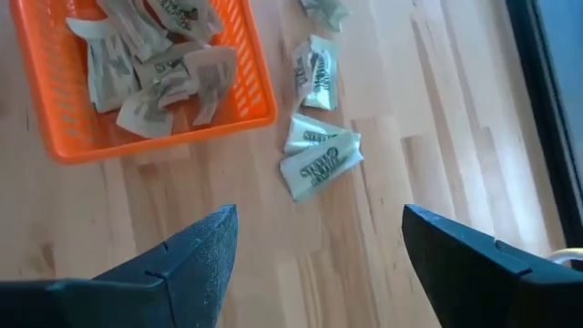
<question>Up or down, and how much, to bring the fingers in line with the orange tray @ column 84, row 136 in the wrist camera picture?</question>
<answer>Up 0.5 inches.</answer>
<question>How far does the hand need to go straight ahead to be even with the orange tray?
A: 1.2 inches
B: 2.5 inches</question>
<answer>B</answer>
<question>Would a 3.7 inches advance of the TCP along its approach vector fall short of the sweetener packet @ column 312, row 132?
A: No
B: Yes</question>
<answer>B</answer>
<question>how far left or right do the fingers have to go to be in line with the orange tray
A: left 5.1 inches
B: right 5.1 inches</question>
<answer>A</answer>
